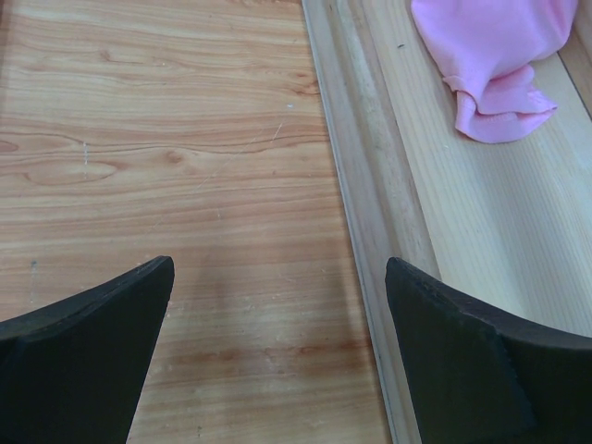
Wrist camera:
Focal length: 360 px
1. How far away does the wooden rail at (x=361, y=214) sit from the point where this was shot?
19.6cm, roughly.
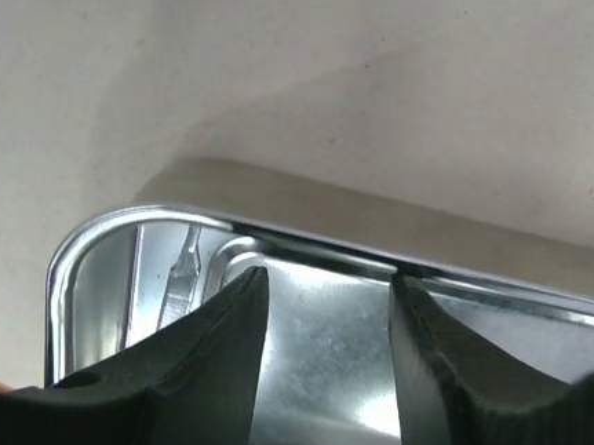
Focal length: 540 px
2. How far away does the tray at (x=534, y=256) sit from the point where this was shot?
15.7cm, roughly.
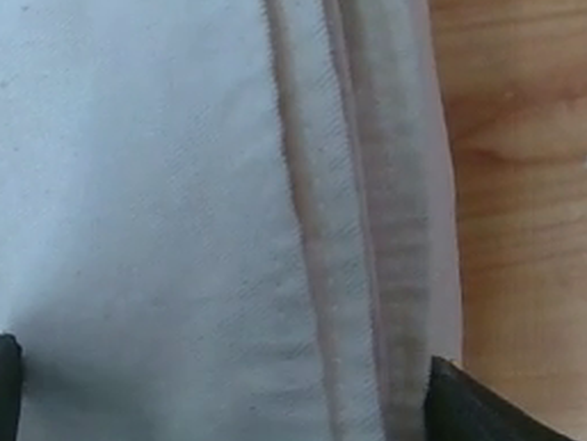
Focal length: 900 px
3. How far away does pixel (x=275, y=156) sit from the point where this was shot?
12.8cm, roughly.
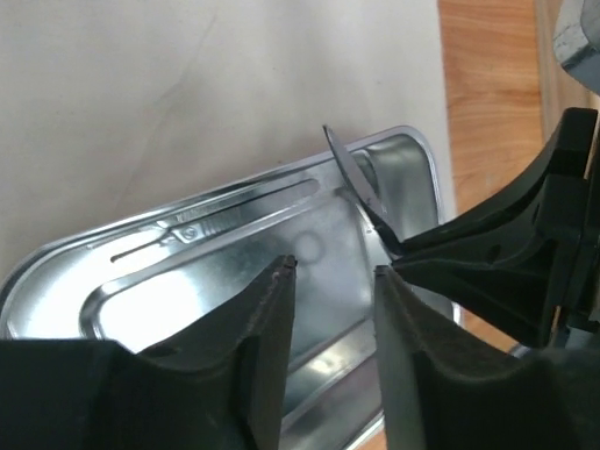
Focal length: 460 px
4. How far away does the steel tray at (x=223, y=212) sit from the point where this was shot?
24.0cm, roughly.
